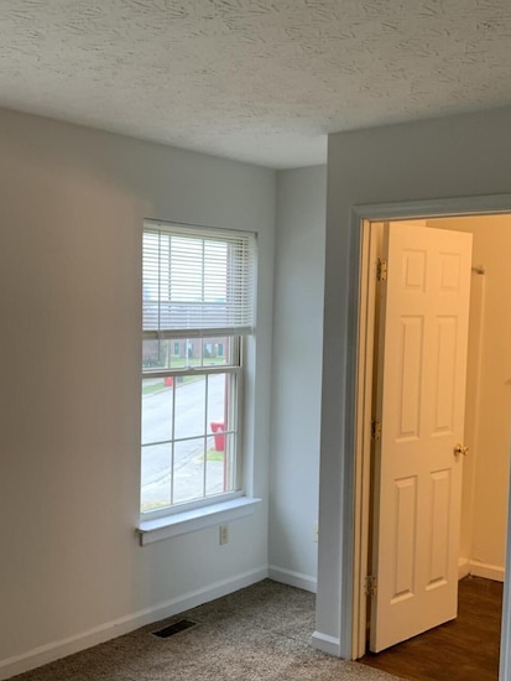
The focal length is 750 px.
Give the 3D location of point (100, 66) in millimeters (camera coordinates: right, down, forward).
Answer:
(-515, -910, 2552)

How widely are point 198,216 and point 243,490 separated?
1648 millimetres

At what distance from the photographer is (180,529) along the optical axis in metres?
3.96

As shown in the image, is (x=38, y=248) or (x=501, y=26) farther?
(x=38, y=248)

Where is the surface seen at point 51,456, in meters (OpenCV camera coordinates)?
(-0.92, 0.52, 3.37)

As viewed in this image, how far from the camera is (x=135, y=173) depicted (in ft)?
12.2

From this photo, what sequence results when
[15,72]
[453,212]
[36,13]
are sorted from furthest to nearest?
[453,212]
[15,72]
[36,13]

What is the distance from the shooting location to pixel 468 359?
468 centimetres

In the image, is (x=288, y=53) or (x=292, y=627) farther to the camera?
(x=292, y=627)

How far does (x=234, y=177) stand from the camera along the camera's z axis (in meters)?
4.24

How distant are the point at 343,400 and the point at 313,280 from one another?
43.4 inches

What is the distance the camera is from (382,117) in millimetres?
3167

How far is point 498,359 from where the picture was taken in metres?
4.64

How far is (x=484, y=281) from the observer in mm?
4646

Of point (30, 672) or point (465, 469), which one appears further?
point (465, 469)

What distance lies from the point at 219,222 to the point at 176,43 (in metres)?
1.86

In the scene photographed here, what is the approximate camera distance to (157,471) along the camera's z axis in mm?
3997

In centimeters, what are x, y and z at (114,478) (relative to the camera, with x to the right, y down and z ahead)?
(-69, 68, 366)

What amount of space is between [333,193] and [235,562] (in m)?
2.20

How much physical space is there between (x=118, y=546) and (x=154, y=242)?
5.06 ft

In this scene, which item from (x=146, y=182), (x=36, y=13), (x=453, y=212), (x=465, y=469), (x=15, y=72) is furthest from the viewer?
(x=465, y=469)

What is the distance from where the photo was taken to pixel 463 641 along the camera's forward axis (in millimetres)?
3730

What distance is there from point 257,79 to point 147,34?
55 cm
